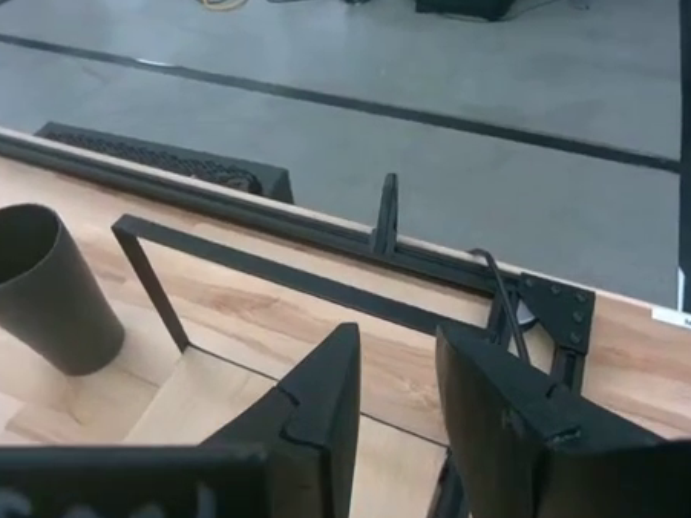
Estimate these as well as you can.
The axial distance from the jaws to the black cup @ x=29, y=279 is 18.9 cm.
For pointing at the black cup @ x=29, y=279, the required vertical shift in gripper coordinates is down.
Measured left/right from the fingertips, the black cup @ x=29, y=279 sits 21.3 cm to the left.
